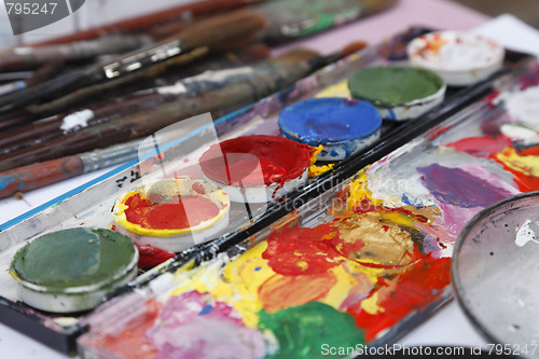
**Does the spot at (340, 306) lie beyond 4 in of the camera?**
yes

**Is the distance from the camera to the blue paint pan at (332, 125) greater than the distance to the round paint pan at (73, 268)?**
yes

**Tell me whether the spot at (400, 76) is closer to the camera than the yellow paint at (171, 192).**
no

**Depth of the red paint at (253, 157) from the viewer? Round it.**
27 cm

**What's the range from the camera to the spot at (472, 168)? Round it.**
28 cm

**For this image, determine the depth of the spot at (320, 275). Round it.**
24 cm

